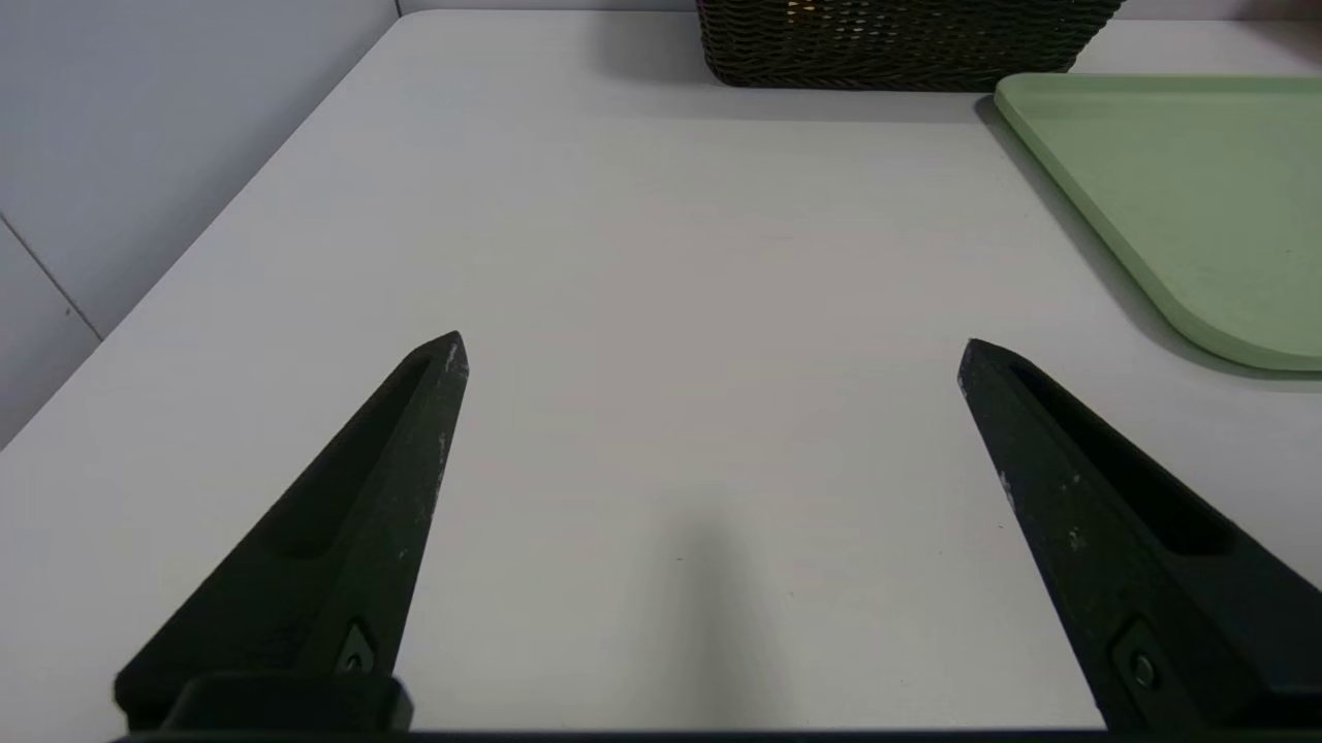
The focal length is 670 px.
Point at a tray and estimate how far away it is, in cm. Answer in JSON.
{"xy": [1187, 187], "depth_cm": 34.7}
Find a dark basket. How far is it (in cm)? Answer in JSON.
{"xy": [899, 46], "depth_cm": 41.0}
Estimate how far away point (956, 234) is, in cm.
31.6
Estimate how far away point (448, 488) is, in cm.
21.2
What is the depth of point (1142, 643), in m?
0.075
